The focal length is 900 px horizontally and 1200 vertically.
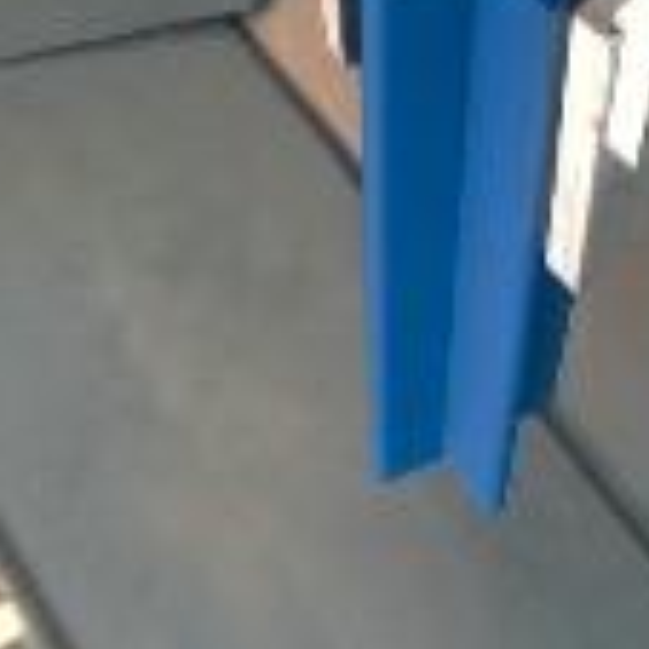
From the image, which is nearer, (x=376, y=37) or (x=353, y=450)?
(x=376, y=37)

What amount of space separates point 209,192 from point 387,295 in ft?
1.024

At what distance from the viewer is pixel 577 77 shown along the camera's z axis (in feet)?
0.353

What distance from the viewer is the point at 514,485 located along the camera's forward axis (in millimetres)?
392

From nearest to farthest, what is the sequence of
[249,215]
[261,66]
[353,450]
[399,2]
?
[399,2] < [353,450] < [249,215] < [261,66]

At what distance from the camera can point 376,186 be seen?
0.136 metres

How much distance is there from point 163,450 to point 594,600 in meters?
0.194

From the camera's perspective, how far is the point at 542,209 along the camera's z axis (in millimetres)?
127

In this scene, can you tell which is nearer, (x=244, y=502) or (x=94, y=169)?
(x=244, y=502)

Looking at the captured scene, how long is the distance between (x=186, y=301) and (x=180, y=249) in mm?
21

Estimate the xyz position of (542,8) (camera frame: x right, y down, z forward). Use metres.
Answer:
(0.027, -0.030, 0.109)

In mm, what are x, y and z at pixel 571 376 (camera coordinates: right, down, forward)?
(113, 18, 400)

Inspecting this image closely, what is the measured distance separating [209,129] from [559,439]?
0.209 meters

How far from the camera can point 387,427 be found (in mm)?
170

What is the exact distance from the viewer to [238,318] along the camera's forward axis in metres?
0.428

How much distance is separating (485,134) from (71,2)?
0.388 m

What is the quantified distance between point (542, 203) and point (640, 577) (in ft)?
0.943

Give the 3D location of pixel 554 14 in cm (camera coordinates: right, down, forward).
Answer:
(2.9, -2.9, 10.8)

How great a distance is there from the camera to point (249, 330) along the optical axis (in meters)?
0.425

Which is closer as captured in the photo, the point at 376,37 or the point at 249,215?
the point at 376,37

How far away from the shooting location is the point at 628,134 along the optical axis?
0.348 ft

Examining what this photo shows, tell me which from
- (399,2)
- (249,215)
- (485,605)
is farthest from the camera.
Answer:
(249,215)

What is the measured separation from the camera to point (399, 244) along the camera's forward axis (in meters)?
0.142
